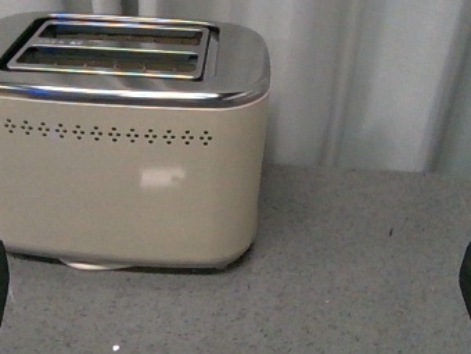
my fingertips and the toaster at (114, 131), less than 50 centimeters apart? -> Yes
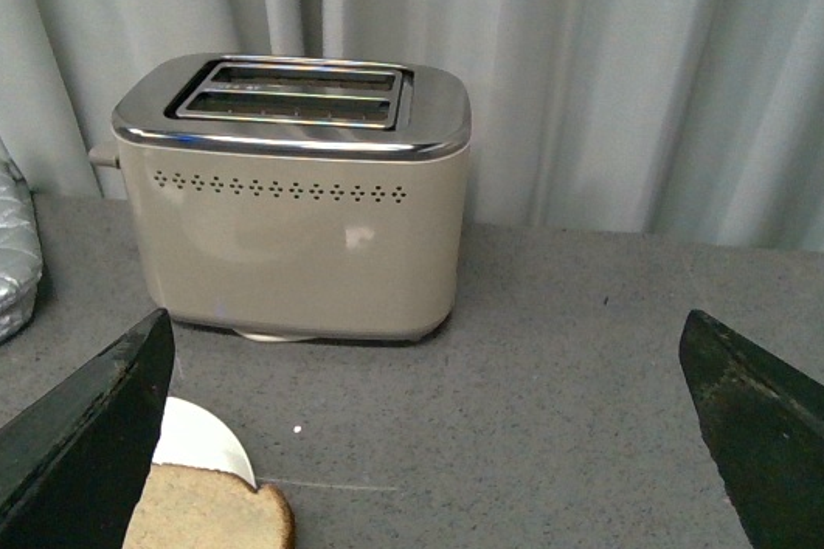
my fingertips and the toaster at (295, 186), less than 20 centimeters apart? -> No
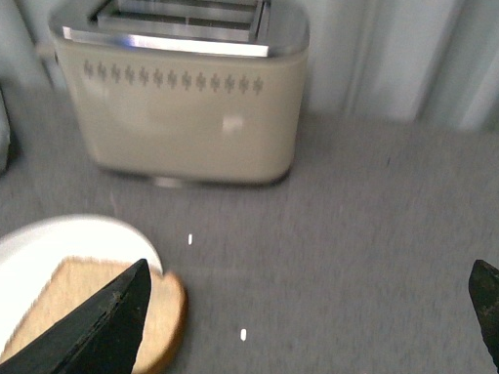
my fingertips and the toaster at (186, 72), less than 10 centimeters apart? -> No
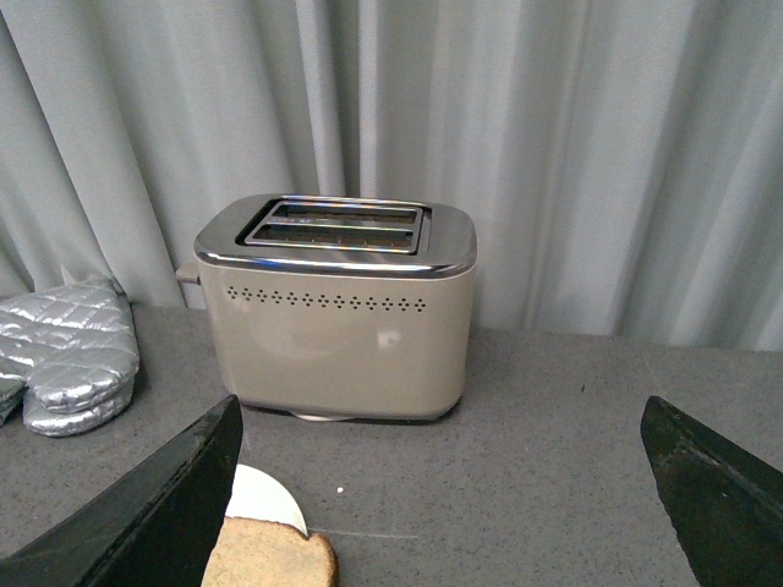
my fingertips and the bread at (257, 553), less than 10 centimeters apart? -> No
